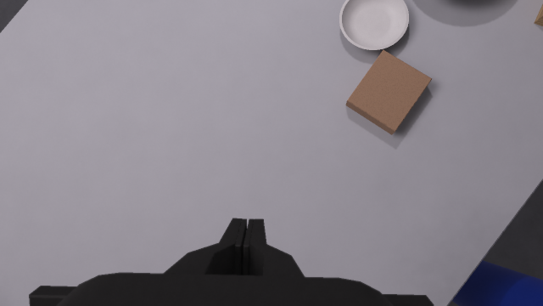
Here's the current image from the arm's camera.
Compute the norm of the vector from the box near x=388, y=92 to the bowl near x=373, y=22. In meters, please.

0.095 m

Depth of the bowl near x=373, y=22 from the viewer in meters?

0.424 m

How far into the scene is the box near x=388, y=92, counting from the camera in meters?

0.393 m

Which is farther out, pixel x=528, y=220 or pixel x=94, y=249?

pixel x=528, y=220

